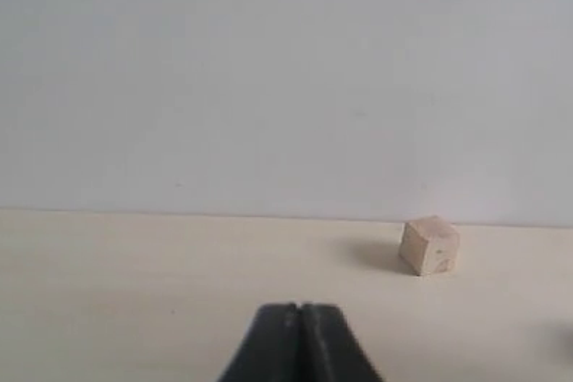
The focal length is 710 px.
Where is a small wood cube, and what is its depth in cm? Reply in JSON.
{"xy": [431, 239], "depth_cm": 66.9}
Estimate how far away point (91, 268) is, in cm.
64.5
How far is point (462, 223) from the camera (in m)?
0.776
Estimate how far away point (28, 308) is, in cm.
59.1
